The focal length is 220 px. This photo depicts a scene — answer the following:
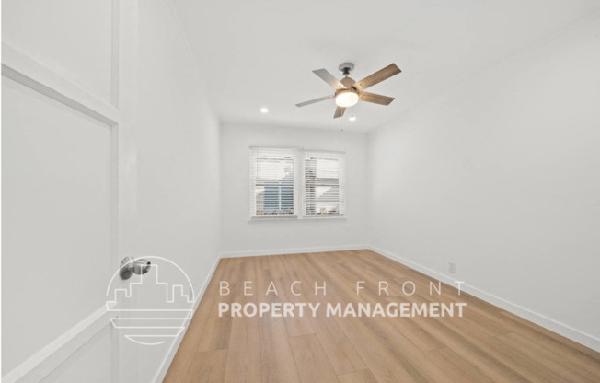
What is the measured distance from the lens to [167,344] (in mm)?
1468

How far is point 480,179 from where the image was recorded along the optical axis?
2447 millimetres

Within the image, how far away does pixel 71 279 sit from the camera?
54cm

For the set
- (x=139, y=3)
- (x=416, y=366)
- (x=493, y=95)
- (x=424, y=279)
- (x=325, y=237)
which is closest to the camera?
(x=139, y=3)

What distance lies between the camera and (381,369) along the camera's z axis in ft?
4.75

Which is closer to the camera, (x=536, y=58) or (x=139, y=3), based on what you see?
(x=139, y=3)

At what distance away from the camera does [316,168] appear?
4.52m

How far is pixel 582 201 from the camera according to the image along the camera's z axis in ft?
5.72

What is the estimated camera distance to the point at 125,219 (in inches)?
29.3

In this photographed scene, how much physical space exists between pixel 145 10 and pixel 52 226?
135 cm

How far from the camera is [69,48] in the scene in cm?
55

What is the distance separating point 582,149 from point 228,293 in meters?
3.58

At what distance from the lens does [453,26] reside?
6.08ft

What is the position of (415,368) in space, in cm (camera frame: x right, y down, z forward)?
(78, 119, 146)

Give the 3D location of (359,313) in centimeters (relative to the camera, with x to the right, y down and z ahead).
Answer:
(58, 119, 212)

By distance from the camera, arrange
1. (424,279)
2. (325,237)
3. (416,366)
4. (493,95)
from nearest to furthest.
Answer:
(416,366)
(493,95)
(424,279)
(325,237)

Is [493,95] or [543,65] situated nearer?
[543,65]

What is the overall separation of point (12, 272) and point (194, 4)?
201 cm

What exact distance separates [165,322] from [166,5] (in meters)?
2.18

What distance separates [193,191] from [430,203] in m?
3.11

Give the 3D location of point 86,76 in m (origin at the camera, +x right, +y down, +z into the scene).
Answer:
(-0.59, -0.32, 0.60)

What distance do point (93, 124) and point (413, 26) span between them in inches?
92.1

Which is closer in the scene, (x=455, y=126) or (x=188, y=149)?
(x=188, y=149)
